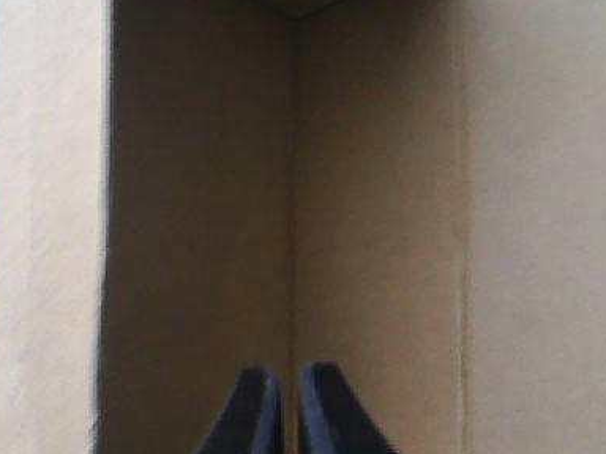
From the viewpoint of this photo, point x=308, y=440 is 9.5 centimeters away.
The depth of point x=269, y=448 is 9.3 centimeters.
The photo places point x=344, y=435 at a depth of 9.4 centimeters.
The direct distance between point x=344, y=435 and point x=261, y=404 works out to 1.4 centimeters.
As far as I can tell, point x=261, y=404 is 10.2 centimeters from the camera.
